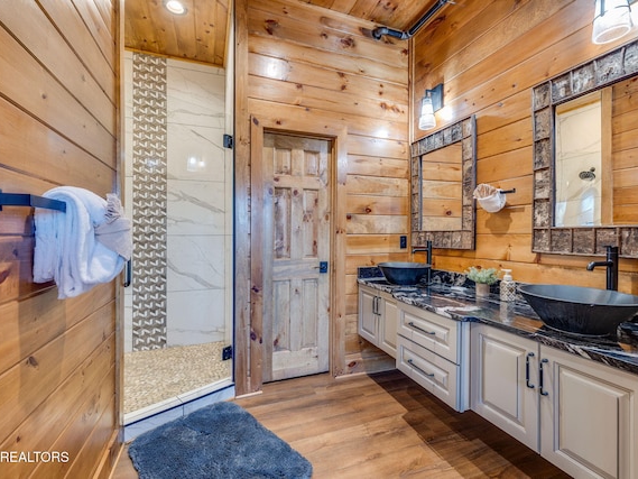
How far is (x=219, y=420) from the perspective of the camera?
2030 mm

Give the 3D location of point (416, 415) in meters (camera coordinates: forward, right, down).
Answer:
(2.09, 0.66, 1.18)

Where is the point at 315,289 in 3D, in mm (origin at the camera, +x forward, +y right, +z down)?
(2662, -25, 427)

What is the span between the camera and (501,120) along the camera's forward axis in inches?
79.1

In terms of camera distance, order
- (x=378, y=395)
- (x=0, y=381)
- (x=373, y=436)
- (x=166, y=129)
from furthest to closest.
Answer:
(x=166, y=129)
(x=378, y=395)
(x=373, y=436)
(x=0, y=381)

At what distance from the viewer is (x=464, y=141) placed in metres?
2.28

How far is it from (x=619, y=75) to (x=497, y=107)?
2.24ft

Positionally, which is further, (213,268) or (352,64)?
(213,268)

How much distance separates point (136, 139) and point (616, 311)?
356 cm

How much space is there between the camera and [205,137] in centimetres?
321

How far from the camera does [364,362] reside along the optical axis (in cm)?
274

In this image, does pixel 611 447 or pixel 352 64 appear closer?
pixel 611 447

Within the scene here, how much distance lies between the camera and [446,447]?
178cm

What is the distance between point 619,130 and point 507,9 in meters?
1.12

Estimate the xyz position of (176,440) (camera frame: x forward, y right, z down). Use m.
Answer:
(1.84, -0.82, 1.16)

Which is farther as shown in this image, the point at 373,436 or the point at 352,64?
the point at 352,64

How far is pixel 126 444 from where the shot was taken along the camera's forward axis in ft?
6.07

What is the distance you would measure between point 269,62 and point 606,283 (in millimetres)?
2514

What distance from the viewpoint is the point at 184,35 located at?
9.05 ft

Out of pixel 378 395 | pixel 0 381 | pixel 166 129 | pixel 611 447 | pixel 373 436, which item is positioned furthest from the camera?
pixel 166 129

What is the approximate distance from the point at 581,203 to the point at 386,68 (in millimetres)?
1953

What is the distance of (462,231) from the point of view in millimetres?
2295

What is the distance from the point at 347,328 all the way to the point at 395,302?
648 mm
